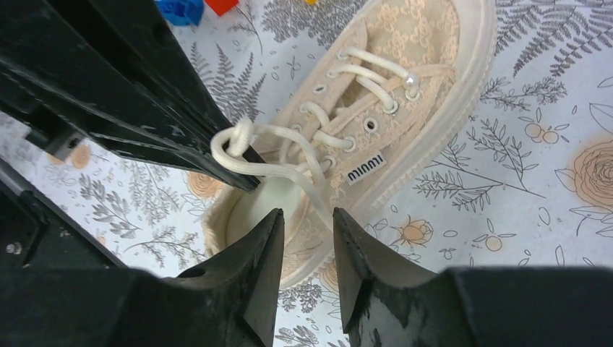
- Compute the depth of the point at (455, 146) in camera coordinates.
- 21.4 centimeters
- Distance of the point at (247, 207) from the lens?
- 19.0 centimeters
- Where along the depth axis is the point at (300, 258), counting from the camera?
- 18.2 centimeters
